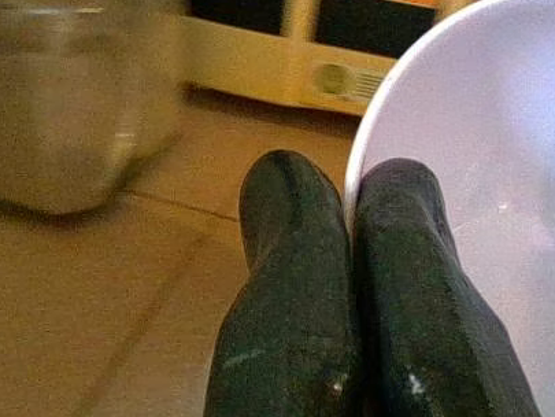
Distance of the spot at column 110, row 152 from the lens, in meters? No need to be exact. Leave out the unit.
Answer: 0.26
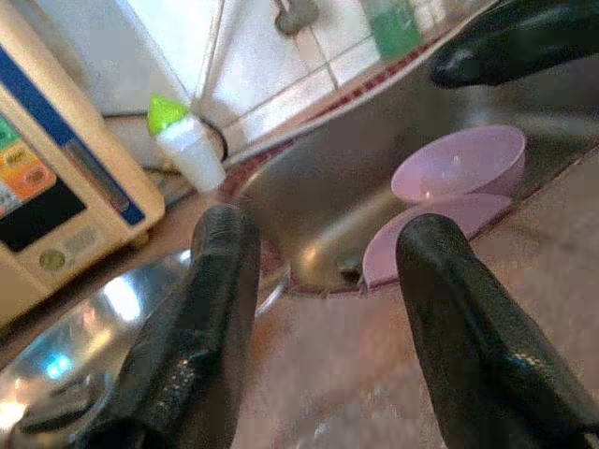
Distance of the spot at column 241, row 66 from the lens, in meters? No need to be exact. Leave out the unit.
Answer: 0.50
